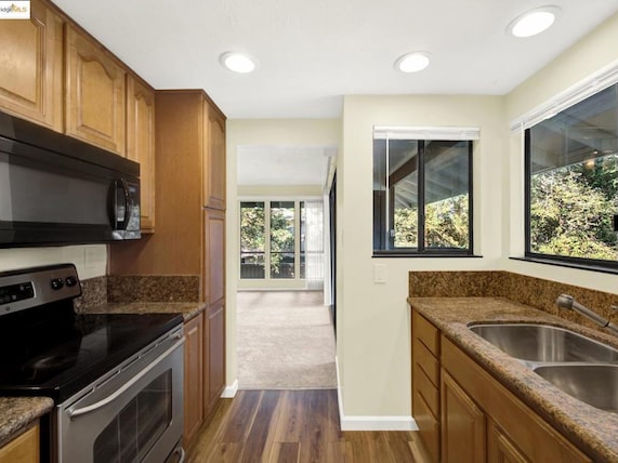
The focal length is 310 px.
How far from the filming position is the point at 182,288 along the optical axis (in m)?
2.15

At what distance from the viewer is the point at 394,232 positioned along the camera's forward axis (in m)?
2.39

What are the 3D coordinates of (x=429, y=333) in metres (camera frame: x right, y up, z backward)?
(0.71, -0.60, -1.82)

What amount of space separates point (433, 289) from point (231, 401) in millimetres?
1858

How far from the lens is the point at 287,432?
85.8 inches

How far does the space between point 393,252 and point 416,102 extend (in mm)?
1098

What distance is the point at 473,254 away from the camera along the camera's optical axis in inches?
89.7

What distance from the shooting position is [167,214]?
217 centimetres

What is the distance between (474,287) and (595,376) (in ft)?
3.46

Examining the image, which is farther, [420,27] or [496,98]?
[496,98]

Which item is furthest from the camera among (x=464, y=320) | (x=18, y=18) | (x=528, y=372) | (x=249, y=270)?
(x=249, y=270)

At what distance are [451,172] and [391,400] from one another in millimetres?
1751

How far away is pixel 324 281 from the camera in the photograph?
6625mm

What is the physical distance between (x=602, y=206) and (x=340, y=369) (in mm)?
2092

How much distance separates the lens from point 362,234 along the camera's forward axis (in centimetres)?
219

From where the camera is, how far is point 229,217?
2.71 m

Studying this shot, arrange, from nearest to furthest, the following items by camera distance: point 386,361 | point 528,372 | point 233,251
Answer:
point 528,372, point 386,361, point 233,251

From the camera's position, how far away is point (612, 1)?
1.29m

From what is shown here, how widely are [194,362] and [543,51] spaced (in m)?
2.73

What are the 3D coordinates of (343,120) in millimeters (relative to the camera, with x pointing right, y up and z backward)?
(253, 799, -2241)

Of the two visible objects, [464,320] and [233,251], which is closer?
[464,320]

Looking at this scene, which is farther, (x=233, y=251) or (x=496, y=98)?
(x=233, y=251)

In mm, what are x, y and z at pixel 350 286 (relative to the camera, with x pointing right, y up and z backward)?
(295, -387, -2200)
